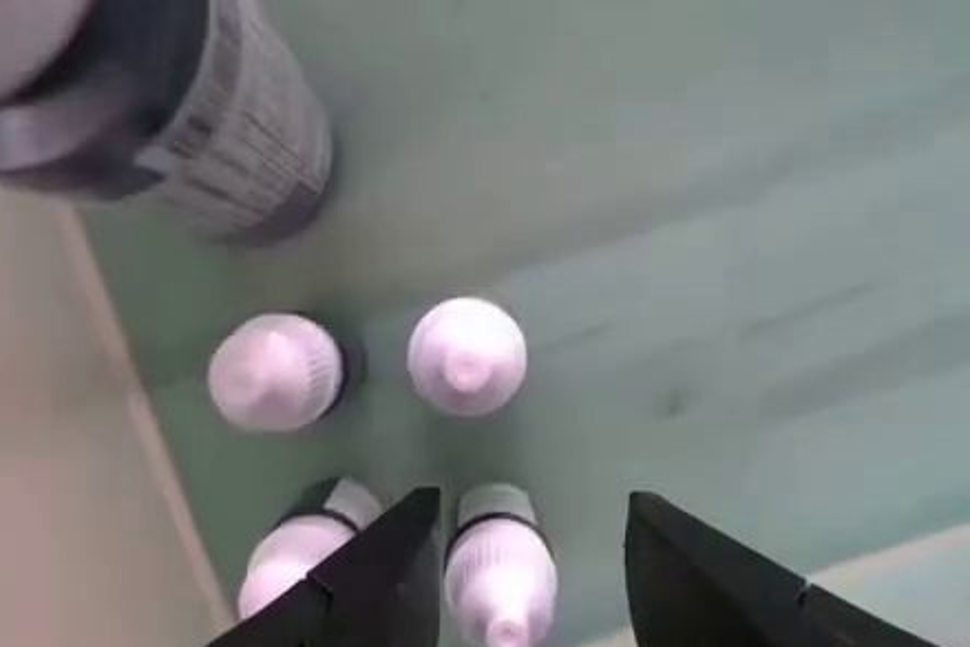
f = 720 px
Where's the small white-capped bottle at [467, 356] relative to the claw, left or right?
Left, no doubt.
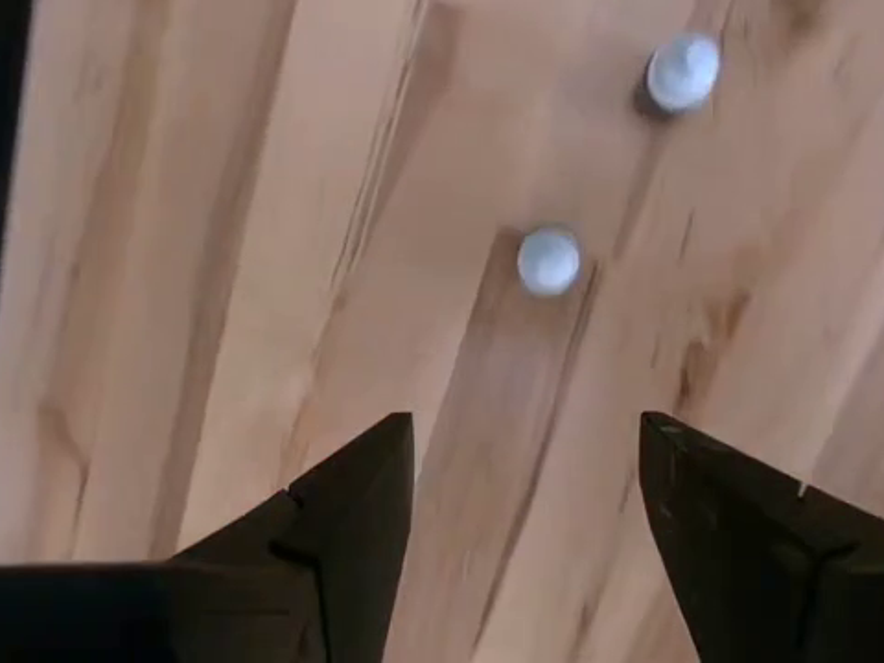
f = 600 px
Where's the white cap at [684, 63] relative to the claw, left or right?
Right, no doubt.
